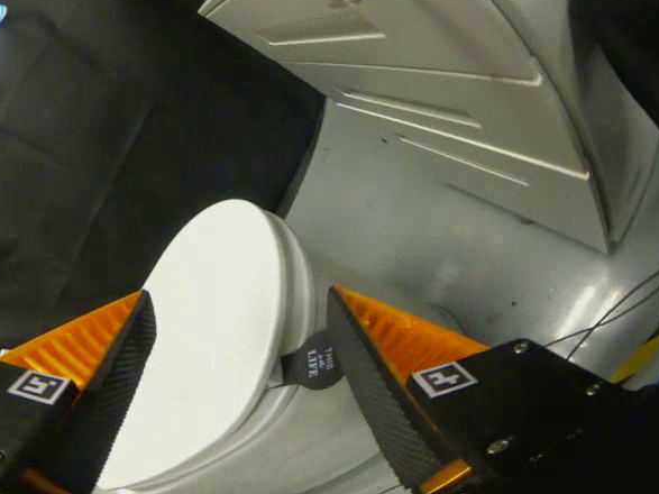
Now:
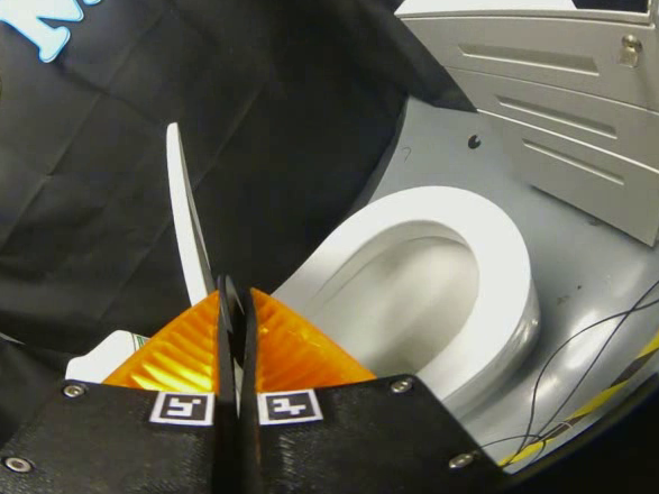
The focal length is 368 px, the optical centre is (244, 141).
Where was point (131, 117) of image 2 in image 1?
[27, 151]
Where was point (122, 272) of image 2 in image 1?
[48, 299]
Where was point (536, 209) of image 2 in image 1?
[455, 209]
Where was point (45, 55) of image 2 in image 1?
out of view
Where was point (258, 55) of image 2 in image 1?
[145, 73]
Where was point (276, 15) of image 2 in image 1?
[161, 28]
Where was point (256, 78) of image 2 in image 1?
[144, 96]
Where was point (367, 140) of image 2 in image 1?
[279, 145]
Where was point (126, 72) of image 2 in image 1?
[17, 107]
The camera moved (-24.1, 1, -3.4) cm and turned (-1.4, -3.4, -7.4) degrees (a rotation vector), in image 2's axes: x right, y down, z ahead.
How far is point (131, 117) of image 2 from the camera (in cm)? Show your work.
Match in image 1: (27, 151)
Lens distortion: too large to triangulate
Depth by eye ≈ 97.2 cm
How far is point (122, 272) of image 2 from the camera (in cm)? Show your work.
Match in image 1: (48, 299)
Lens distortion: too large to triangulate
Depth by eye ≈ 95.1 cm
